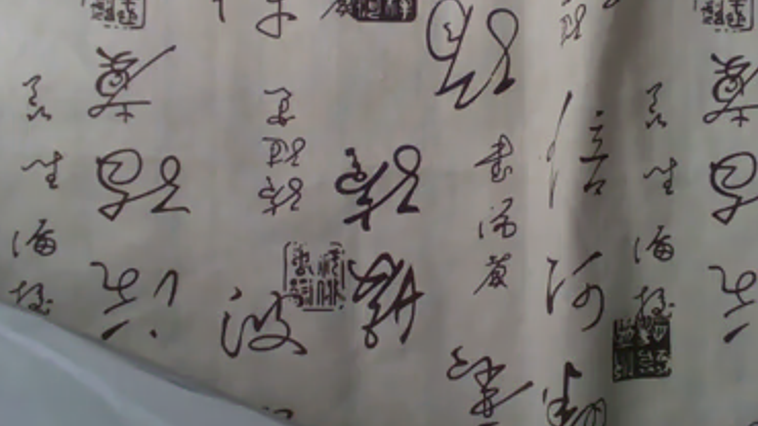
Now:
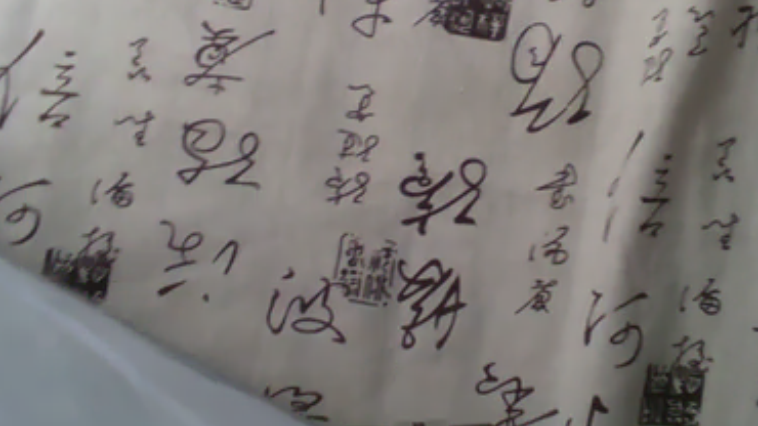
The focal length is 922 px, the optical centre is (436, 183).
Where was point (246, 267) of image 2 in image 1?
[190, 295]
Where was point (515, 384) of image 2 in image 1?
[485, 363]
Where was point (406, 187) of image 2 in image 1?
[342, 185]
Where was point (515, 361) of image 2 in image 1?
[482, 341]
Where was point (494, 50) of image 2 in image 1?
[407, 31]
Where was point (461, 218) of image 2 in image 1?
[404, 207]
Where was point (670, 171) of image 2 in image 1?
[604, 126]
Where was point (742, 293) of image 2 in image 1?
[692, 235]
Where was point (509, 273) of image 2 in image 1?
[461, 254]
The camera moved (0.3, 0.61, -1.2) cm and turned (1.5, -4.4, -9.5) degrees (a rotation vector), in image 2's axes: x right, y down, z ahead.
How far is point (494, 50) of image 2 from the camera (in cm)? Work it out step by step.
Match in image 1: (407, 31)
Lens distortion: small
Corrected for the turn = (407, 31) rotated by (-1.5, 4.4, 9.5) degrees = (501, 59)
Shift in y = 59 − 50 = 9 px, too small to triangulate
Depth by eye ≈ 42.9 cm
